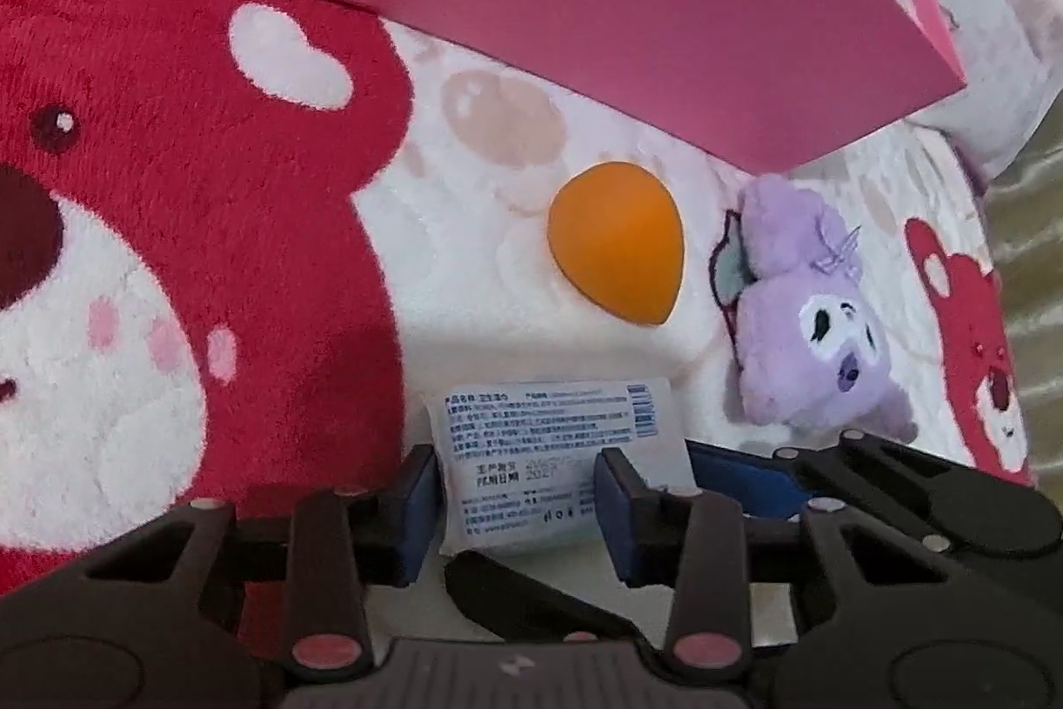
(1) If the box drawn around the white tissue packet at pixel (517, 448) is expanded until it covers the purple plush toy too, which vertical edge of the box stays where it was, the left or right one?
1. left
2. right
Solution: 1.
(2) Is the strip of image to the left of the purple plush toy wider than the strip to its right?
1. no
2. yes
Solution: 2.
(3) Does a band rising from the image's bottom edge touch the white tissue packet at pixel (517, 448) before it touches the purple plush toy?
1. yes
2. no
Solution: 1.
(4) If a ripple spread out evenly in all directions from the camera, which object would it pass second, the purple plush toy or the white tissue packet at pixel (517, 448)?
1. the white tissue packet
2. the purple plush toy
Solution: 2.
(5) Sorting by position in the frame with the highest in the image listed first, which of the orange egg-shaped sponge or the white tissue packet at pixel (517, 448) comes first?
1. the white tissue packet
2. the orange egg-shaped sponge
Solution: 2.
